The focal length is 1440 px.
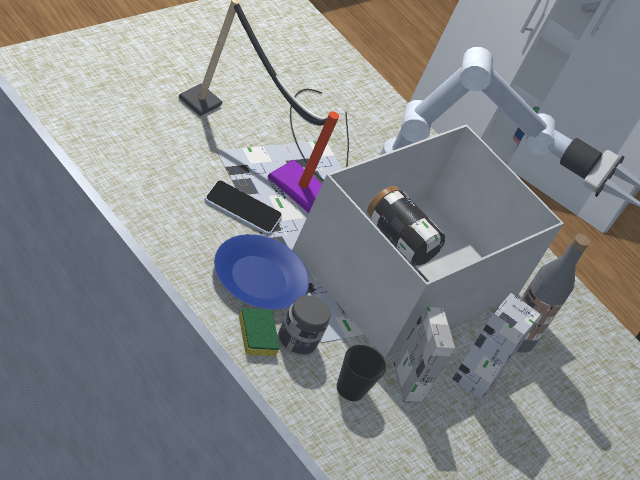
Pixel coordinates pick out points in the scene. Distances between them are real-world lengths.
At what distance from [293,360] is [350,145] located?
65.7 centimetres

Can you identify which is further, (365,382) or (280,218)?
(280,218)

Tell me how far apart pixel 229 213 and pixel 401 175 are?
14.29 inches

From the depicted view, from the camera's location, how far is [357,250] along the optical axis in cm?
274.7

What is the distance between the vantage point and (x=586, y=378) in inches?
115.06

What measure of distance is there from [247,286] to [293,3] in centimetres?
95.7

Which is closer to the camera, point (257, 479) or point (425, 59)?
point (257, 479)

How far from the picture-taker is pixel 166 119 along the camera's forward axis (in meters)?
3.046

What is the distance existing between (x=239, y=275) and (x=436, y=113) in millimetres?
588

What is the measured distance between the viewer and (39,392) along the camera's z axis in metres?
2.852

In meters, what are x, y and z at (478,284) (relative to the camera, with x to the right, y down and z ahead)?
(0.309, 0.087, 2.815)

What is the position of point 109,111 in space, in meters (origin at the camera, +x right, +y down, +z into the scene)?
(-0.439, -0.268, 3.006)

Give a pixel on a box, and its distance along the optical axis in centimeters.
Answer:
[496, 346], 269.9 centimeters

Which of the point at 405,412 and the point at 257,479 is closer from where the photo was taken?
the point at 257,479

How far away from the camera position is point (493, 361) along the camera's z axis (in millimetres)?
2721

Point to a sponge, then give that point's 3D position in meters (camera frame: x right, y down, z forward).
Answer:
(259, 332), at (-0.113, 0.172, 2.688)

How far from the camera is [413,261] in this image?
2.773 meters

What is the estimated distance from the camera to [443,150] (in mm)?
3006

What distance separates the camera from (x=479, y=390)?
2.776 meters
